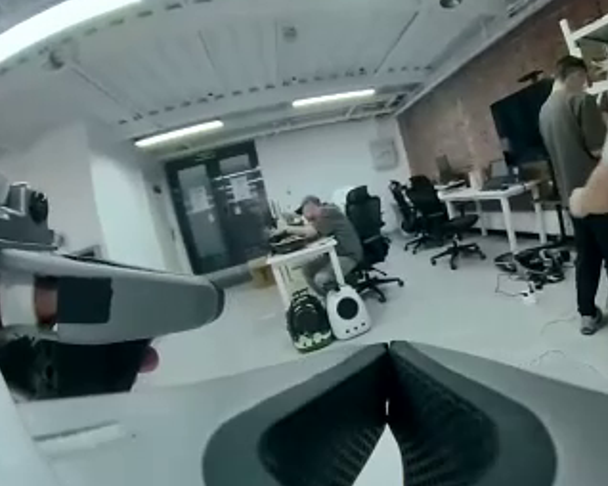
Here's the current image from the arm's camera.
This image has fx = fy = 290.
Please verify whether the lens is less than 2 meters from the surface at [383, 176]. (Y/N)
N
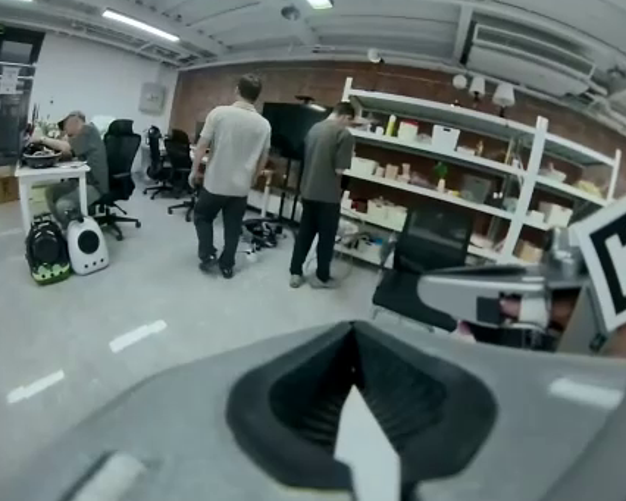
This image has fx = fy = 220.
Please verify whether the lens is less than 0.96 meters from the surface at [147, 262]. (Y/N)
N
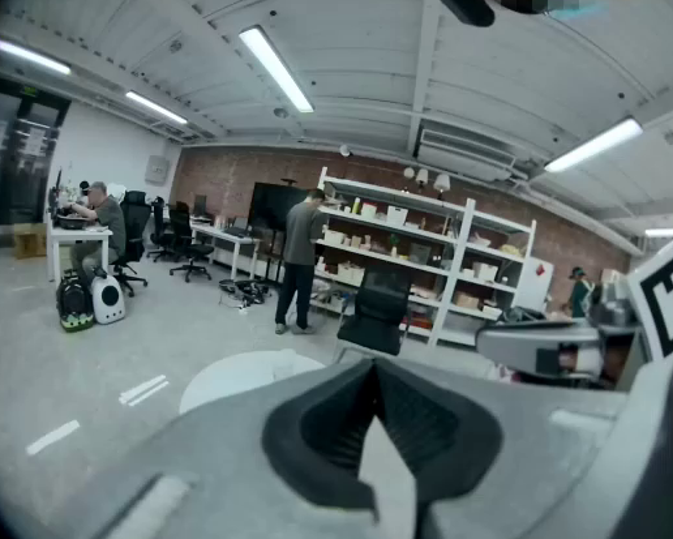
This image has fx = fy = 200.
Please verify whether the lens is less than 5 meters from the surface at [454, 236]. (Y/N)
Y
